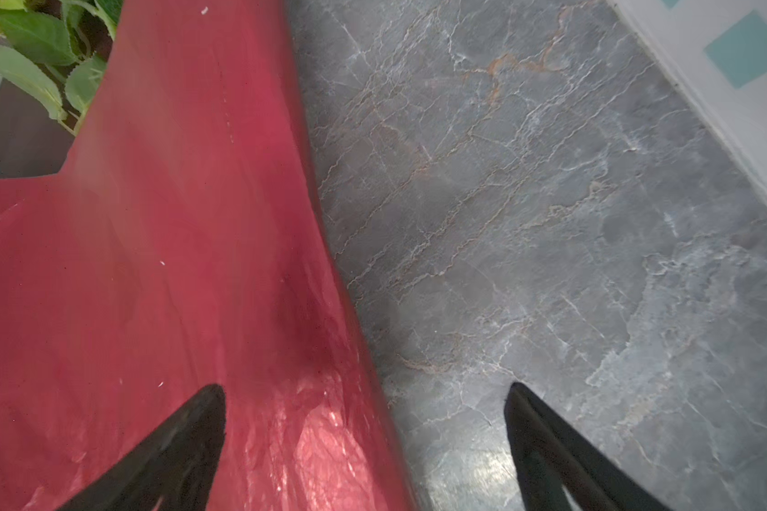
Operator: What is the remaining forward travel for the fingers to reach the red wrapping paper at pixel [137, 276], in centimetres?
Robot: That'd be 7.1 centimetres.
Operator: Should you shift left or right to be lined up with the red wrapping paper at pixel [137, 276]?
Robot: Left, no doubt.
